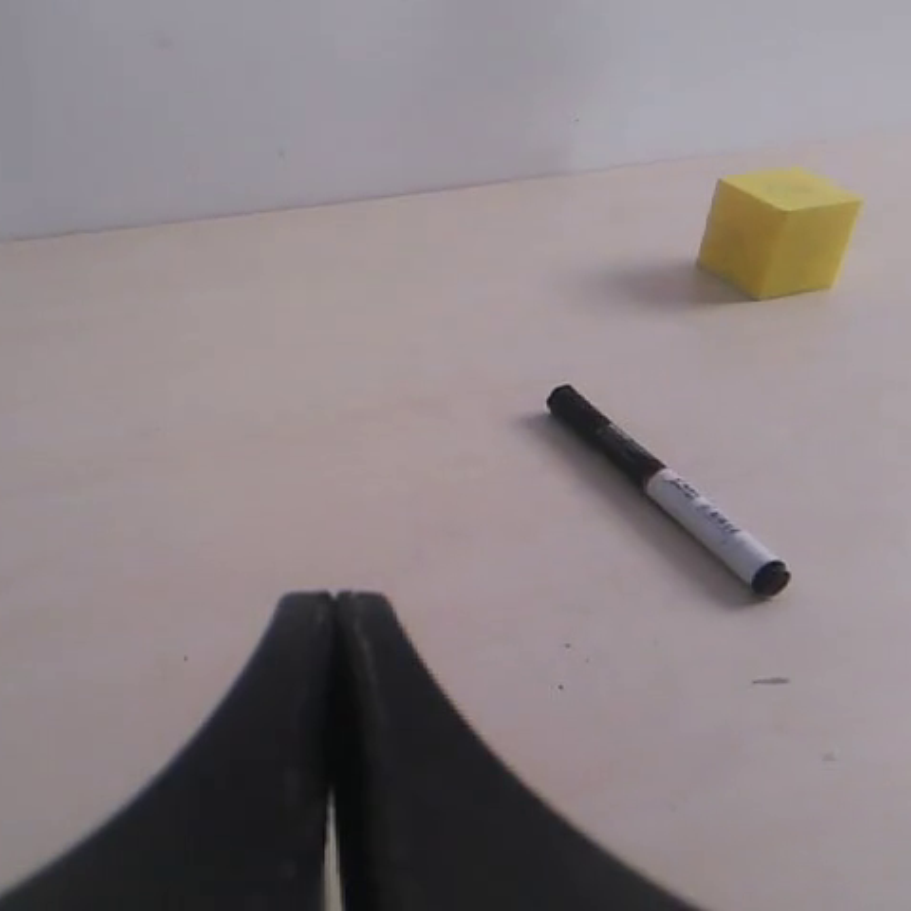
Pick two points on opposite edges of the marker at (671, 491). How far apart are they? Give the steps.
Physical size ≈ 14.4 cm
Edge pixels: (555, 389), (781, 589)
Size in the image = √((781 − 555)² + (589 − 389)²) = 302 px
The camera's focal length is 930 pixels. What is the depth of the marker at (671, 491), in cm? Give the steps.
Depth = focal length × physical size / size in the image = 930 × 14.4 / 302 = 44.3 cm
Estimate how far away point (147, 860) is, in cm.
6.3
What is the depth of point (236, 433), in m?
0.46
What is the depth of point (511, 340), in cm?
53.6
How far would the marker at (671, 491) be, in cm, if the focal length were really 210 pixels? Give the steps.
Depth = focal length × physical size / size in the image = 210 × 14.4 / 302 = 10.0 cm
